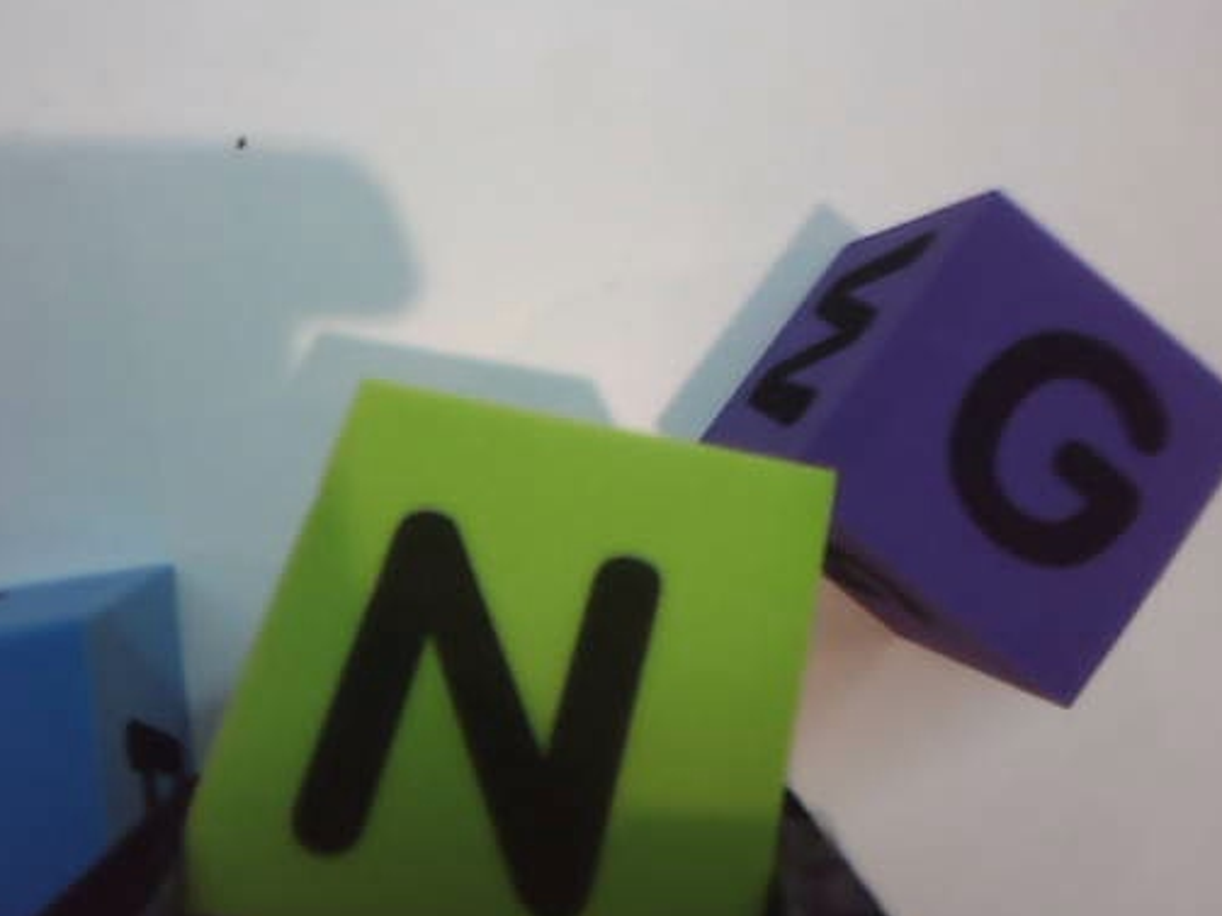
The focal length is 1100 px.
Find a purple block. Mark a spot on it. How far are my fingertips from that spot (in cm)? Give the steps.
Where the fingertips would meet: at (486, 824), depth ~ 9.5 cm
Purple block: at (1024, 438), depth ~ 14.6 cm
Forward = object depth - fingertip depth = 14.6 - 9.5 = 5.1 cm
Right of the fingertips ~ 6.6 cm
Down from the fingertips ~ -3.0 cm
Straight-line distance = sqrt(forward**2 + right**2 + down**2) = sqrt(5.1**2 + 6.6**2 + (-3.0)**2) = 8.9 cm
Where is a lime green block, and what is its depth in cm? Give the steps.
Location: (640, 567)
Opposite edges: (255, 648), (785, 751)
Size in the image = sqrt((785 - 255)**2 + (751 - 648)**2) = 540 px
Physical size ~ 4.5 cm
Depth = focal length * physical size / size in the image = 1100 * 4.5 / 540 = 9.2 cm
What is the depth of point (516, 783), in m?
0.088
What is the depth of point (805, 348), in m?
0.172
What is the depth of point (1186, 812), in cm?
20.4
